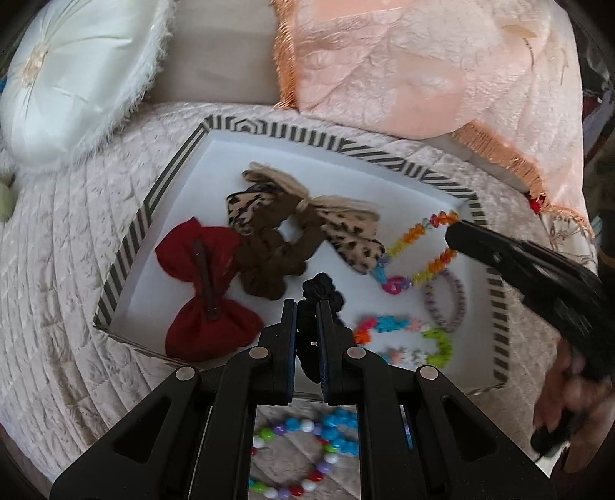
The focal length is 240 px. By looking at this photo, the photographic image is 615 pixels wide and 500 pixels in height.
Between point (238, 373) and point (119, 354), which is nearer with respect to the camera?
point (238, 373)

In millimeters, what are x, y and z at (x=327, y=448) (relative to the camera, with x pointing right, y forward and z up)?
(16, 122, -135)

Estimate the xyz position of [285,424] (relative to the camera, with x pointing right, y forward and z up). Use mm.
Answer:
(-13, 128, -115)

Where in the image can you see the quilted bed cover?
(65,292)

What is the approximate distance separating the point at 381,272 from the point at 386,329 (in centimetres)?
5.0

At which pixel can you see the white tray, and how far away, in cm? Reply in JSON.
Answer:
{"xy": [292, 161], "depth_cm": 23.9}

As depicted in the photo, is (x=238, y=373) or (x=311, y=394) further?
(x=311, y=394)

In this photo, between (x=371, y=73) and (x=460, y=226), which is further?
(x=371, y=73)

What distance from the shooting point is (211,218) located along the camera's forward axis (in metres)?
0.191

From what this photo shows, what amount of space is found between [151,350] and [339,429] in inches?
5.68

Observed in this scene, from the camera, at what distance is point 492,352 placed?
0.160 meters

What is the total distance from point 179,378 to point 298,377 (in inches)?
3.95

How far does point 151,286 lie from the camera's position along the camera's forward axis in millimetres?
155

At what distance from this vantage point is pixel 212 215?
0.633ft

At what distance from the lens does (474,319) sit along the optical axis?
7.56 inches

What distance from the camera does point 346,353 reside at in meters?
0.079

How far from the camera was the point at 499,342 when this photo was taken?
15.7 centimetres

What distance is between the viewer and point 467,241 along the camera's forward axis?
115 millimetres

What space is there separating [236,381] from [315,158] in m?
0.232
